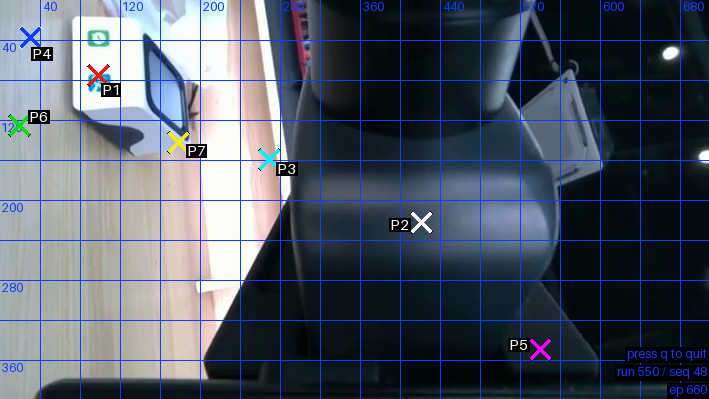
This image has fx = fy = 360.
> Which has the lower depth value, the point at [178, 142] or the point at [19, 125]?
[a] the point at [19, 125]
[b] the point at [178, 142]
[a] the point at [19, 125]
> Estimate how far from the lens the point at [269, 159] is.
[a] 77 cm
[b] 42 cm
[a] 77 cm
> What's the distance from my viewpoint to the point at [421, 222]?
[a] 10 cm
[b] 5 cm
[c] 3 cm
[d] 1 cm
[b] 5 cm
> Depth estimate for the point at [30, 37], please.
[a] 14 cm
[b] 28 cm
[b] 28 cm
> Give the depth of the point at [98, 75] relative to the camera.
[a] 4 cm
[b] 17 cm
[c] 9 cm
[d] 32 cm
[d] 32 cm
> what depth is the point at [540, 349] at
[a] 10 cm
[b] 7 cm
[b] 7 cm
